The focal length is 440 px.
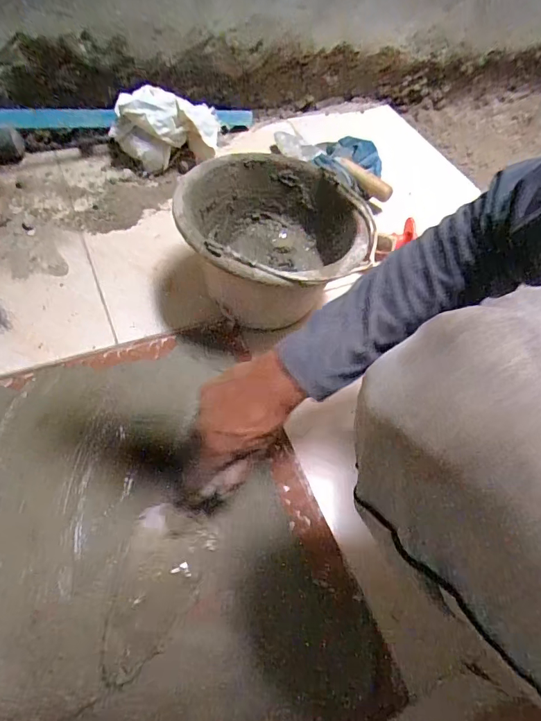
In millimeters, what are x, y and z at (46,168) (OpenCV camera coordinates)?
(-426, -365, 832)

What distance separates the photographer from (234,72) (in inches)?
38.82

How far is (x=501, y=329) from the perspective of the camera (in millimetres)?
200

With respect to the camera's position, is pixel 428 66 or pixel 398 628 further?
pixel 428 66

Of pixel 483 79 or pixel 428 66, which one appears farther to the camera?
pixel 483 79

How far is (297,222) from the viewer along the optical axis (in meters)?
0.683

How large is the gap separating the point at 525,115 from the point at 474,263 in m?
1.327

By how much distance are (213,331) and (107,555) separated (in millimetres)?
319

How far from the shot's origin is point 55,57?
828mm

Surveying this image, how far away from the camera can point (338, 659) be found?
1.412 ft

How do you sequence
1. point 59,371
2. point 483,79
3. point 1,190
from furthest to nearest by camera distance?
point 483,79 > point 1,190 > point 59,371

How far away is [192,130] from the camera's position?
80.8 cm

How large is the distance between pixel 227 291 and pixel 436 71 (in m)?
0.970

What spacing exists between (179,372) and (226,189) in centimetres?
27.4

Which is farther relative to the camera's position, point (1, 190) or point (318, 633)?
point (1, 190)

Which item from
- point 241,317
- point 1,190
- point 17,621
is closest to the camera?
point 17,621

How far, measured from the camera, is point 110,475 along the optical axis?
50.2 centimetres

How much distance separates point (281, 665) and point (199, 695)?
0.080m

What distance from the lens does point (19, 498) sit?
19.00 inches

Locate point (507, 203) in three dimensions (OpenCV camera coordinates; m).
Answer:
(0.182, -0.121, 0.336)

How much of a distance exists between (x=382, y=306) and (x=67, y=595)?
41.5cm

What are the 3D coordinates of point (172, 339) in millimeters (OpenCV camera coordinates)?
(-139, -30, 620)

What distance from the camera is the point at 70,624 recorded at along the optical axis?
420 mm
